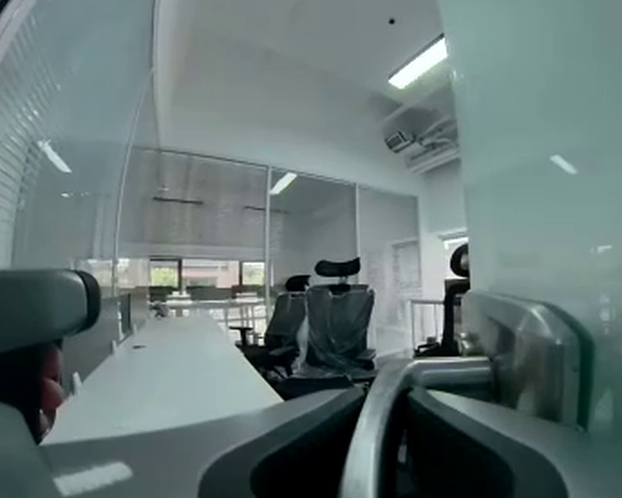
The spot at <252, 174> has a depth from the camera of 11.0 ft.
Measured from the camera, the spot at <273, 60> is 10.9 ft away.
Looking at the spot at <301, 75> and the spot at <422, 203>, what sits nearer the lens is the spot at <301, 75>.
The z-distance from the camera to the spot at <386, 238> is 13.1 ft.
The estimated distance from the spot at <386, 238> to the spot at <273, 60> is 9.6 ft.
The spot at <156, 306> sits 9.9 ft from the camera.
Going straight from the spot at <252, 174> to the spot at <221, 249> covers 3.1 ft.
